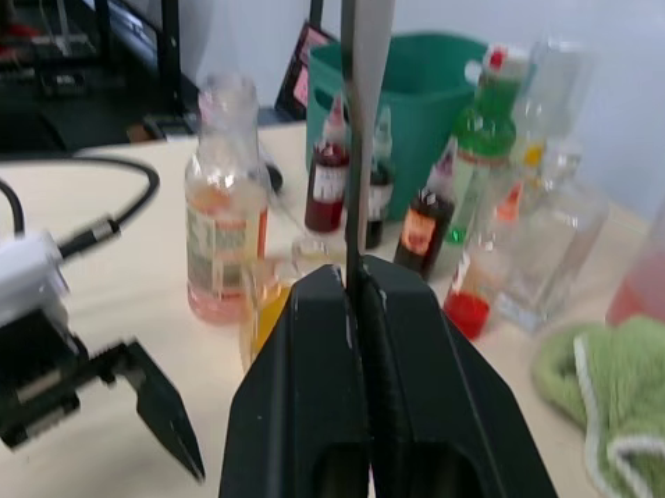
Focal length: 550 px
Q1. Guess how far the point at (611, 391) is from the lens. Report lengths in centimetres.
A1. That's 38.0 centimetres.

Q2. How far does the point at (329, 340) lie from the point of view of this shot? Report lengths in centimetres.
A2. Close to 6.7 centimetres.

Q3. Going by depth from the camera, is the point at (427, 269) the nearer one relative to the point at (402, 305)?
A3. no

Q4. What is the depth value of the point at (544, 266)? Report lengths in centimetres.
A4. The camera is 45.7 centimetres from the point at (544, 266).

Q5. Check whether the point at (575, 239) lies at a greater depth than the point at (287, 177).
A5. no

